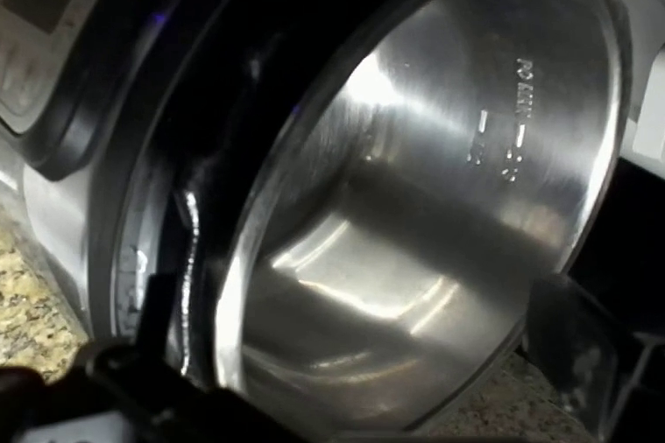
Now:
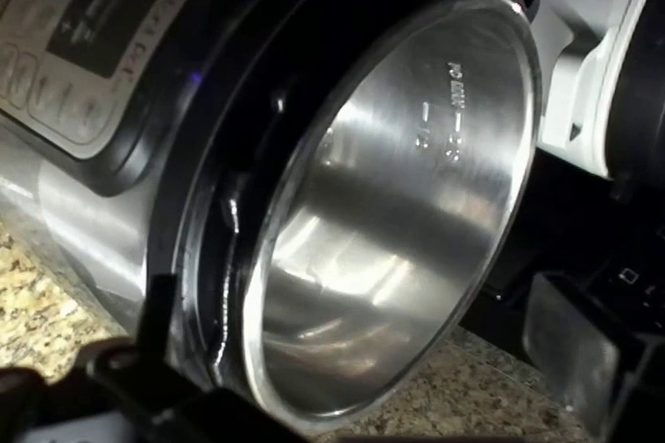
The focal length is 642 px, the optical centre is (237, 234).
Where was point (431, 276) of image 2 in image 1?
[479, 303]
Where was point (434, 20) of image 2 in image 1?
out of view
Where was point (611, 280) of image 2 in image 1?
out of view
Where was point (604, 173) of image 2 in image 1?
out of view
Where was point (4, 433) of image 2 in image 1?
on the gripper
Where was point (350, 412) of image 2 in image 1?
out of view
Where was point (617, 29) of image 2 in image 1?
out of view
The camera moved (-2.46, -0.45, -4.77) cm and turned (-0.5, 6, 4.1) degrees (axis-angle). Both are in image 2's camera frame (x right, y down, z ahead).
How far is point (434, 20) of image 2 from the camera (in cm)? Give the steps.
Same point in image 1: out of view, so can't triangulate
Depth ~ 22.1 cm
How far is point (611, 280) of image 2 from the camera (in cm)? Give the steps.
Same point in image 1: out of view, so can't triangulate
Depth ~ 55.4 cm
